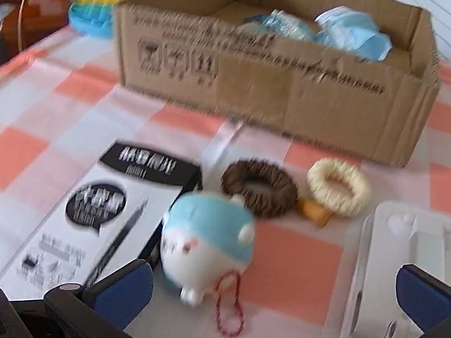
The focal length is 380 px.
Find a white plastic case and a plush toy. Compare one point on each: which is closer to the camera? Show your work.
White plastic case: at (385, 253), depth ≈ 20.5 cm
Plush toy: at (207, 241), depth ≈ 16.6 cm
Compare the depths: 16.6 < 20.5
Closer to the camera: plush toy
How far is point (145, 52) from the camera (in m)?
0.278
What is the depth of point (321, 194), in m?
0.242
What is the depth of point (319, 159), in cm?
28.1
